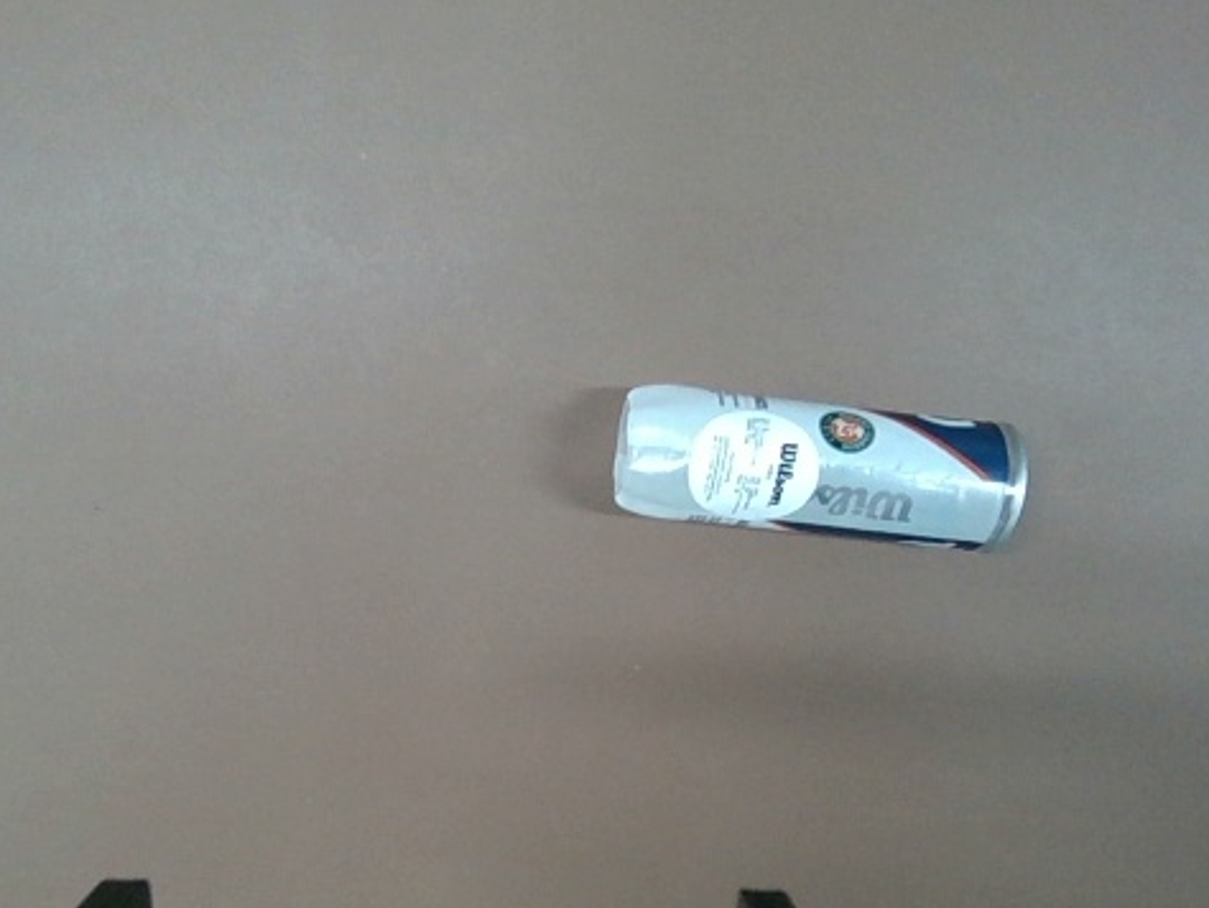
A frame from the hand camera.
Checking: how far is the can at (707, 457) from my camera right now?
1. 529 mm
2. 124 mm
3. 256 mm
1
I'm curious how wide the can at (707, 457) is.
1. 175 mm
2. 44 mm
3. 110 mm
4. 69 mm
4
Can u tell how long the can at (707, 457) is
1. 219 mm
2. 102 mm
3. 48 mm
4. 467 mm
1
